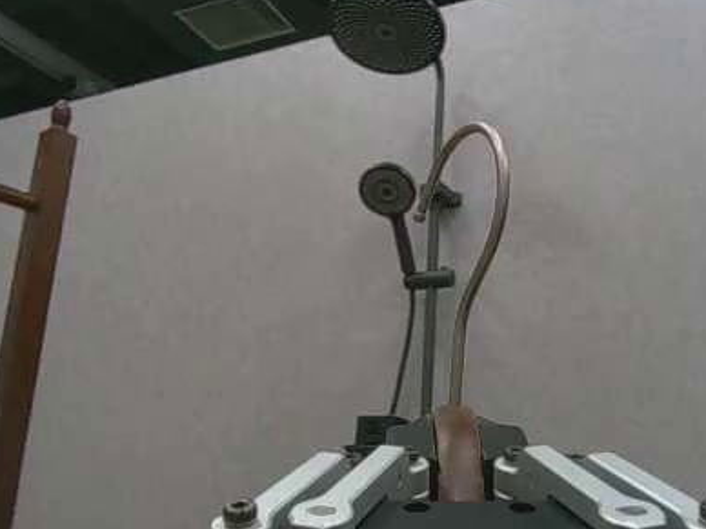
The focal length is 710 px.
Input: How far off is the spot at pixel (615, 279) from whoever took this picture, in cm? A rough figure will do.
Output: 134 cm
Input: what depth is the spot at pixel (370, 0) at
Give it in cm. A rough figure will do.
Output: 128 cm
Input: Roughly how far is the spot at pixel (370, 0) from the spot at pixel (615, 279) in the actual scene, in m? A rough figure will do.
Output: 0.69 m
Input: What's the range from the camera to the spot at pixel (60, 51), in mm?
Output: 4728 mm
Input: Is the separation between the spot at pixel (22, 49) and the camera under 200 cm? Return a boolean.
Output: false
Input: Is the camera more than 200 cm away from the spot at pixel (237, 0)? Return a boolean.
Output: true
